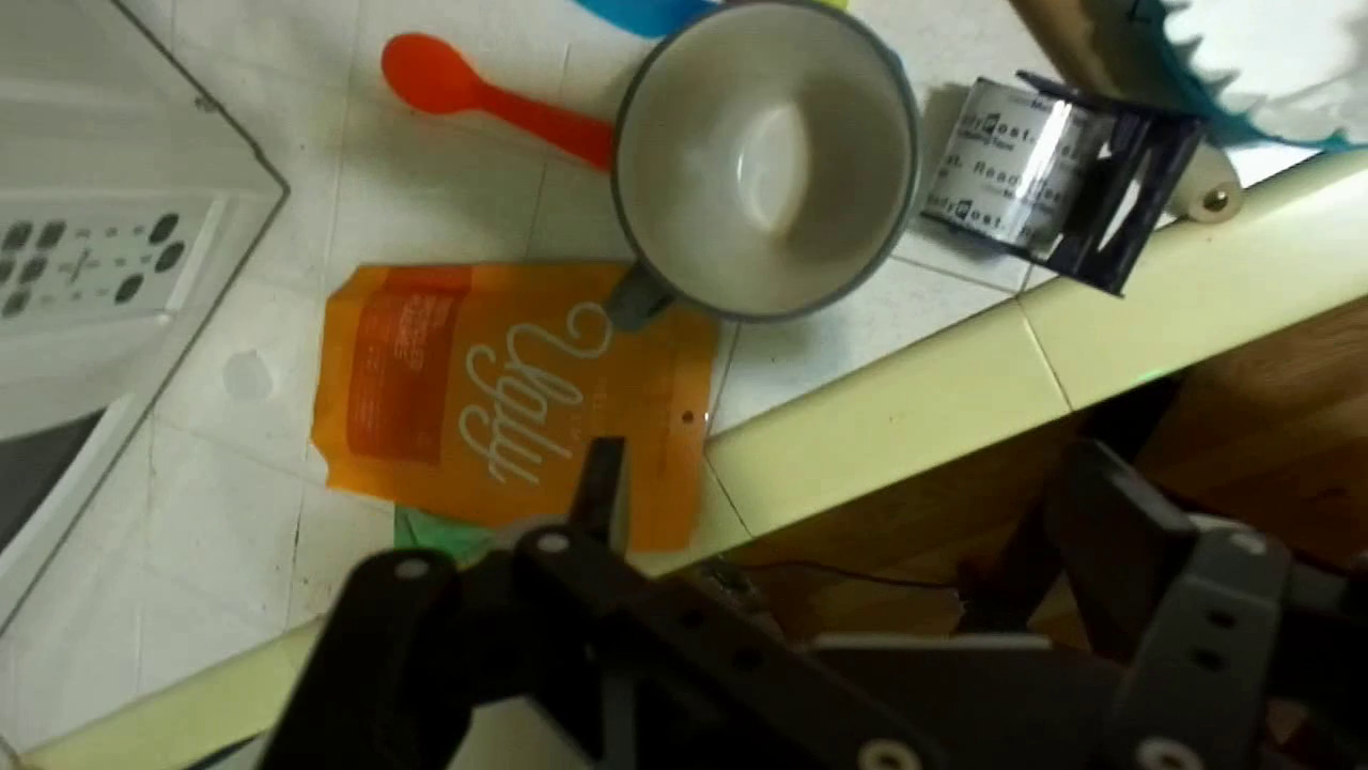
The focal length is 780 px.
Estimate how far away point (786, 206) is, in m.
0.306
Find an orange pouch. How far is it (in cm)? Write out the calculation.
Position in the image: (514, 397)
Endpoints: (321, 367), (708, 418)
Size in pixels = √((708 − 321)² + (418 − 367)²) = 390 px
Real size ≈ 17.7 cm
Distance = focal length × real size ÷ size in pixels = 780 × 17.7 ÷ 390 = 35.4 cm
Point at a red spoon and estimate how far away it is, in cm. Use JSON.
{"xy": [460, 86], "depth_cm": 36.2}
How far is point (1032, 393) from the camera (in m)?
0.324
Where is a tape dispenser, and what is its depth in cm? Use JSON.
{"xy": [1053, 176], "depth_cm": 28.1}
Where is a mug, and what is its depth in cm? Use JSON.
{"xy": [762, 159], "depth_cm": 30.4}
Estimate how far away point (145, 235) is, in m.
0.323
